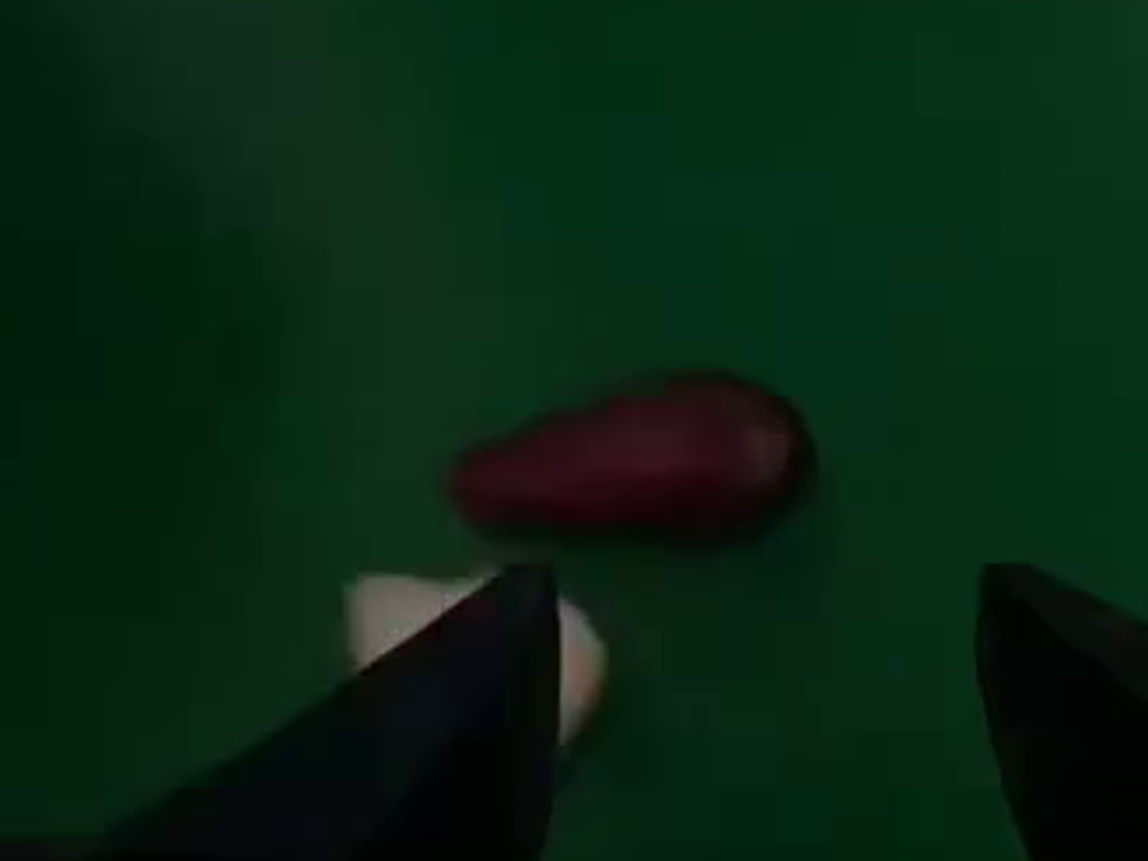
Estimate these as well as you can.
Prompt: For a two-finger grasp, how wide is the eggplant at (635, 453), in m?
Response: 0.026 m.

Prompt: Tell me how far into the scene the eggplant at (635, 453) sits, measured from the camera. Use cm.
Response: 17.4 cm.

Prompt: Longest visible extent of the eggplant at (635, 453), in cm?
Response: 5.9 cm.

